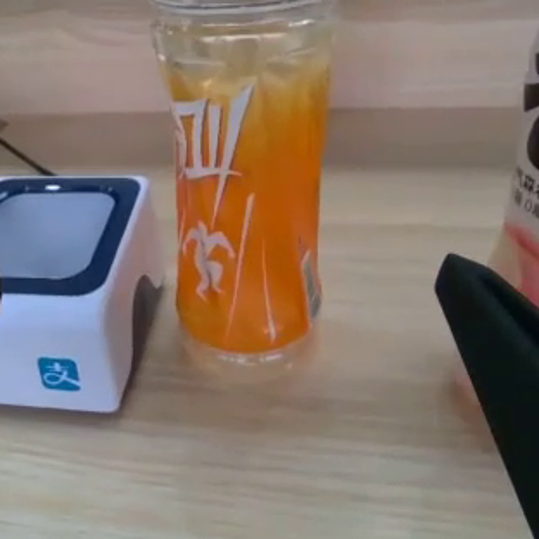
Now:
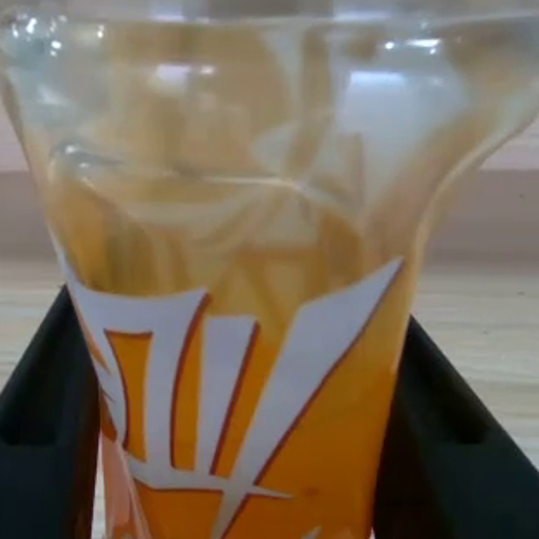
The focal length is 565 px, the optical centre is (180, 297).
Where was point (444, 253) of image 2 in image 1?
[428, 157]
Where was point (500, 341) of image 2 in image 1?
[450, 205]
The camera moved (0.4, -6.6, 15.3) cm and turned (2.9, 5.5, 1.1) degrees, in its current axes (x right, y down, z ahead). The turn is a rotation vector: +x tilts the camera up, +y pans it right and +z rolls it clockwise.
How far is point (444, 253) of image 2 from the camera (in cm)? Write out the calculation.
Same point in image 1: (428, 157)
Lens distortion: small
Without the rotation = (428, 157) rotated by (-2.9, -5.5, -1.1) degrees = (361, 187)
Disparity in x = 361 - 444 = -83 px
Pixels from centre = 361 - 180 = 181 px
Depth = (focal length * move right - pixels from centre * move ahead) / disparity = (565 * 0.4 - 181 * 15.3) / (-83) = (226 - 2769.3) / (-83) = -2543.3 / (-83) = 30.6 cm
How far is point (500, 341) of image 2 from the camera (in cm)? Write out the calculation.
Same point in image 1: (450, 205)
Lens distortion: small
Without the rotation = (450, 205) rotated by (-2.9, -5.5, -1.1) degrees = (383, 233)
Disparity in x = 383 - 500 = -117 px
Pixels from centre = 383 - 180 = 203 px
Depth = (focal length * move right - pixels from centre * move ahead) / disparity = (565 * 0.4 - 203 * 15.3) / (-117) = (226 - 3105.9) / (-117) = -2879.9 / (-117) = 24.6 cm
